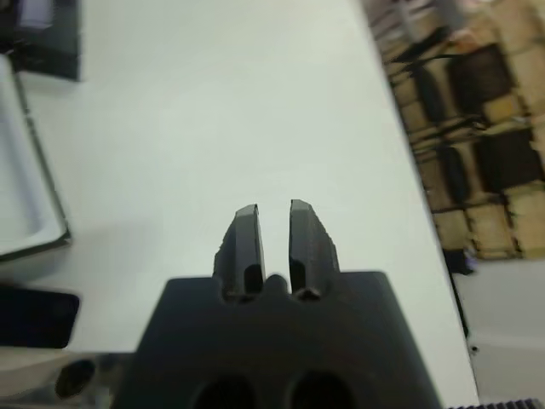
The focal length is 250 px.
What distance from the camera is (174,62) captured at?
0.699ft

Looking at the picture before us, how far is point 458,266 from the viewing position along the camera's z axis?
2335 millimetres

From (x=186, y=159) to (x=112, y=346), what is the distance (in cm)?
13.5

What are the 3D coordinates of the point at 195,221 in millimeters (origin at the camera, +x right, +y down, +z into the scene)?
(-66, 2, 195)

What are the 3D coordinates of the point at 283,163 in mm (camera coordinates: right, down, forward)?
(3, -60, 271)

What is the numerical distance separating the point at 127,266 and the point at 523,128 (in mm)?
2878

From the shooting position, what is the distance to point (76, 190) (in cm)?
15.1

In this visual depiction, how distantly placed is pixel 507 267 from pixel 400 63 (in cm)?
204.5

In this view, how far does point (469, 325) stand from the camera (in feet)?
7.12

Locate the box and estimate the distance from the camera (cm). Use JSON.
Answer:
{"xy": [25, 195], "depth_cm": 13.2}

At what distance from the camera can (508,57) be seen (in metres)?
2.19

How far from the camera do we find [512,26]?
84.27 inches

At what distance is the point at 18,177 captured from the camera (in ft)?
0.43

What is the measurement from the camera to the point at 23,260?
5.08 inches

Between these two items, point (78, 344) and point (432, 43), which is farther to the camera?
point (432, 43)

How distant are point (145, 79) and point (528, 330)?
9.216 feet

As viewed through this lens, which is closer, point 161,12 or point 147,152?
point 147,152

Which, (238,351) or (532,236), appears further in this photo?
(532,236)
